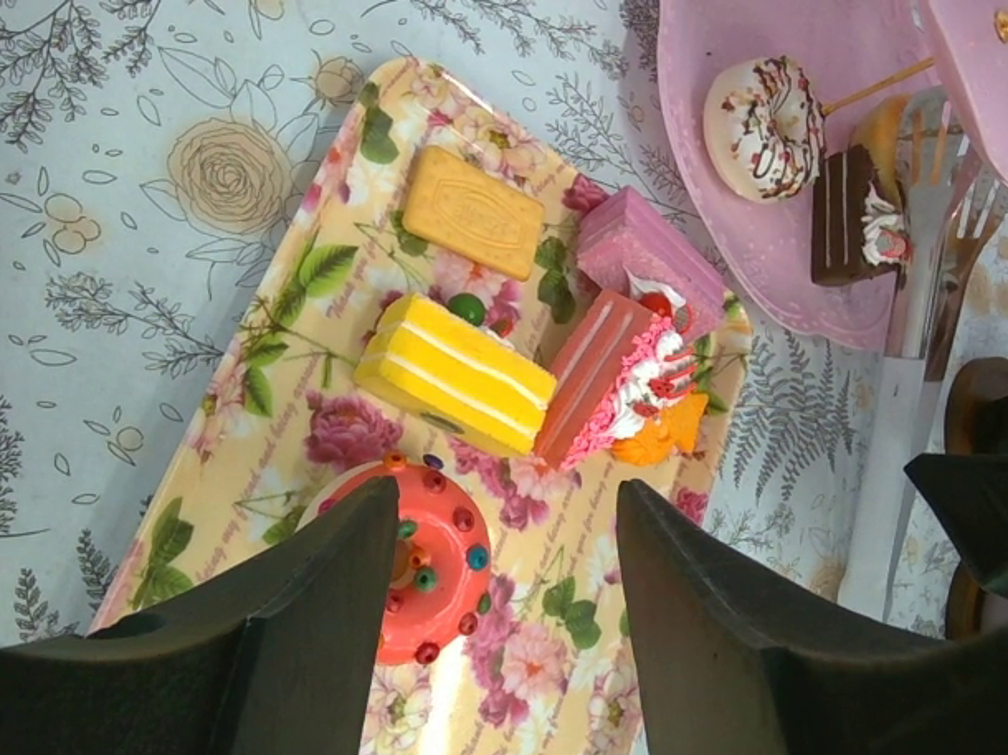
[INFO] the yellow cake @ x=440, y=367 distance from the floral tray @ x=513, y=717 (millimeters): 145
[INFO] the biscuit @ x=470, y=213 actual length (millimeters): 54
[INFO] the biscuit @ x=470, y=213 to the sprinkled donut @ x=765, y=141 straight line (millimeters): 153
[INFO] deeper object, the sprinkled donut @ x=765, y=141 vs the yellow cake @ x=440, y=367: sprinkled donut
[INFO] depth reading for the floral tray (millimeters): 282
